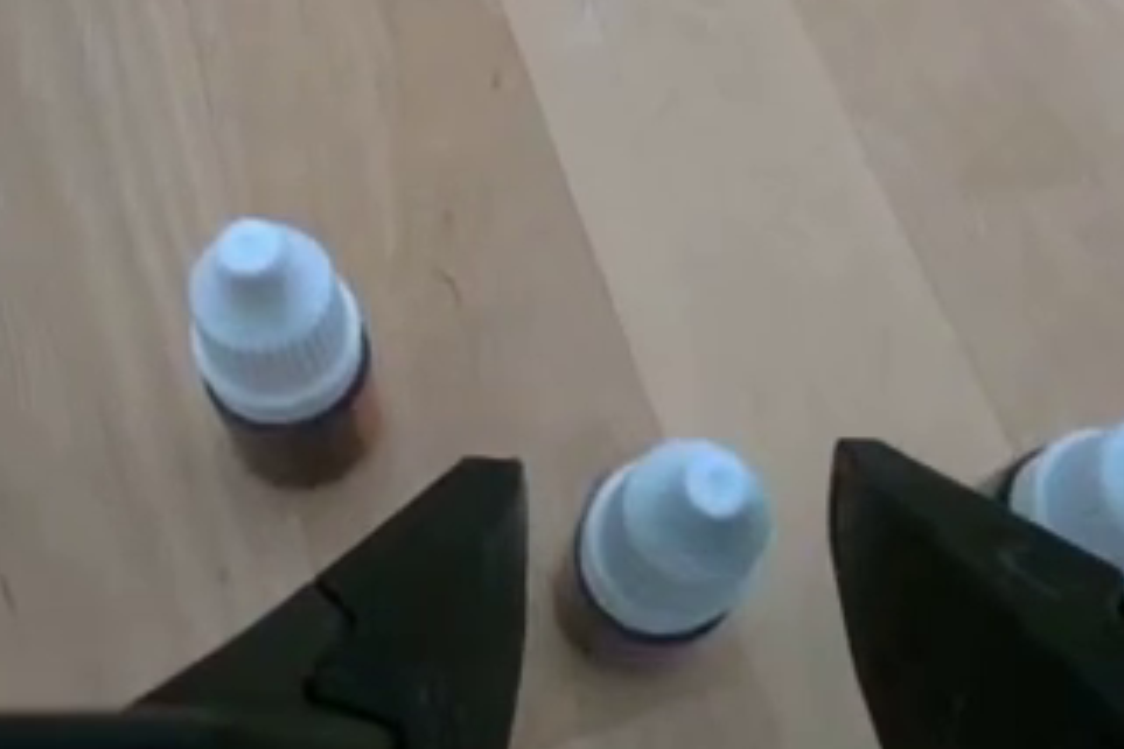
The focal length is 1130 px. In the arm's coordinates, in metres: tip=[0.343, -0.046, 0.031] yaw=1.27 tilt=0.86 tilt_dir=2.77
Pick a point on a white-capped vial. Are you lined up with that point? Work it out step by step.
White-capped vial: pixel (674, 533)
Where the gripper would land if lowered straight down: (681, 487)
Offset right in the picture ≈ -0.002 m
Offset up in the picture ≈ -0.006 m
Picture right, in the arm's axes = (cos(yaw), sin(yaw)) = (cos(1.27), sin(1.27)) = (0.296, 0.955)
Picture up, in the arm's axes = (-sin(yaw), cos(yaw)) = (-0.955, 0.296)
Move = offset right × picture right + offset up × picture up = -0.002 × (0.296, 0.955) + (-0.006) × (-0.955, 0.296) = (0.005, -0.004) m
Target = tip + move = (0.343, -0.046) + (0.005, -0.004) = (0.348, -0.050) m
Length of the move = √(0.005² + (-0.004)²) = 0.006 m
Lined up (within 0.02 m)? 0.006 < 0.02, so yes
